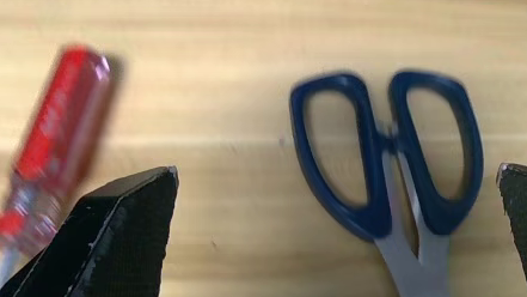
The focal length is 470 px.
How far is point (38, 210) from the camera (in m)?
0.169
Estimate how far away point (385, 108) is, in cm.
21.3
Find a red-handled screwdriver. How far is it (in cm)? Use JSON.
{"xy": [50, 145], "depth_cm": 17.6}
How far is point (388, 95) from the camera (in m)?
0.215
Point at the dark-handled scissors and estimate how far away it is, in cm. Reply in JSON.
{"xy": [430, 289], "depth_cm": 16.4}
